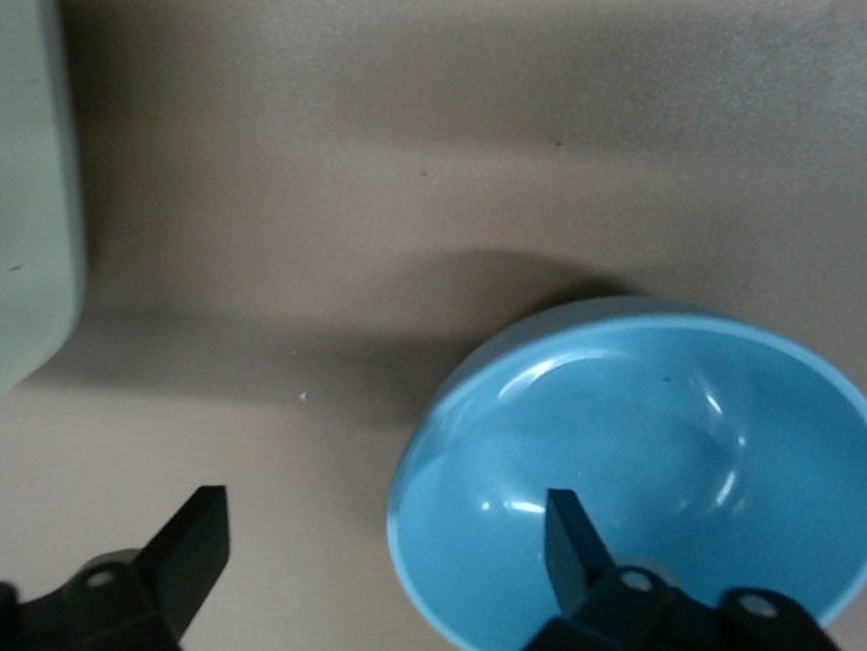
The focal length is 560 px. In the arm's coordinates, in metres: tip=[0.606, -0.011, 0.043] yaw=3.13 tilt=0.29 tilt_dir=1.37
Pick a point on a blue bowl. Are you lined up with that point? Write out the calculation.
Blue bowl: pixel (714, 449)
Spot straight below the gripper: (385, 522)
Error right in the picture: about 0.108 m
Error up in the picture: about 0.004 m
Picture right, in the arm's axes = (cos(yaw), sin(yaw)) = (cos(3.13), sin(3.13)) = (-1.000, 0.012)
Picture up, in the arm's axes = (-sin(yaw), cos(yaw)) = (-0.012, -1.000)
Move = error right * picture right + error up * picture up = 0.108 * (-1.000, 0.012) + 0.004 * (-0.012, -1.000) = (-0.108, -0.003) m
New position = tip + move = (0.606, -0.011) + (-0.108, -0.003) = (0.498, -0.014) m
Length of the move = sqrt((-0.108)^2 + (-0.003)^2) = 0.108 m
Lined up (within 0.02 m)? 0.108 >= 0.02, so no
